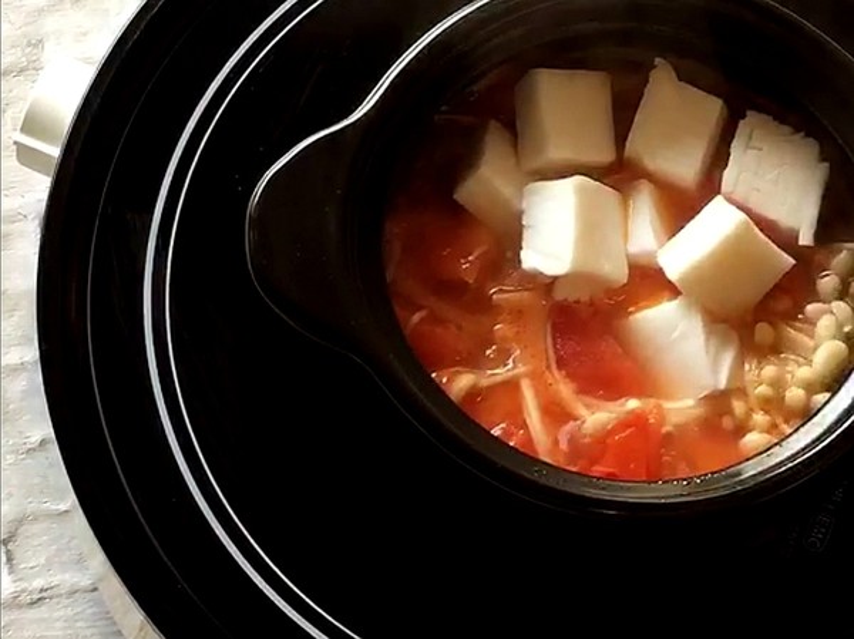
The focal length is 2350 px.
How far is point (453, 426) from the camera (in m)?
0.64
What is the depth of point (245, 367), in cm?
68.0
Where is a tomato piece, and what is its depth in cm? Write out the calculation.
Location: (594, 355)
Edges: (552, 308), (629, 396)
Size in pixels = √((629 - 552)² + (396 - 308)²) = 117 px
Real size ≈ 3.4 cm
Distance from the camera = focal length · real size / size in pixels = 2350 · 3.4 / 117 = 68.3 cm
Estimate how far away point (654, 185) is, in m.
0.69
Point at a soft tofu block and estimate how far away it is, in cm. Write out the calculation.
Location: (723, 261)
Edges: (669, 241), (779, 279)
Size in pixels = √((779 - 669)² + (279 - 241)²) = 116 px
Real size ≈ 3.3 cm
Distance from the camera = focal length · real size / size in pixels = 2350 · 3.3 / 116 = 66.9 cm
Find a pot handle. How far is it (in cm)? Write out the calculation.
Location: (309, 238)
Edges: (303, 141), (315, 338)
Size in pixels = √((315 - 303)² + (338 - 141)²) = 197 px
Real size ≈ 5.4 cm
Distance from the camera = focal length · real size / size in pixels = 2350 · 5.4 / 197 = 64.4 cm
